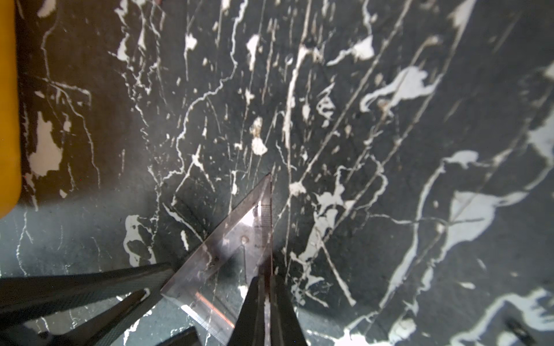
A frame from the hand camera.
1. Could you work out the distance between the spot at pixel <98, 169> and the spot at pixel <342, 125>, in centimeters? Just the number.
12.9
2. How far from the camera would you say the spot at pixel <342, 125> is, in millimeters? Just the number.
69
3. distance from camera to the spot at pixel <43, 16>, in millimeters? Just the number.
97
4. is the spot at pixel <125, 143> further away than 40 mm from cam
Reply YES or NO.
YES
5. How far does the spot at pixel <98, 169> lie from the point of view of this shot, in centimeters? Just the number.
10.9
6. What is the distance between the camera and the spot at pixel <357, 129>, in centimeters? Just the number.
6.9
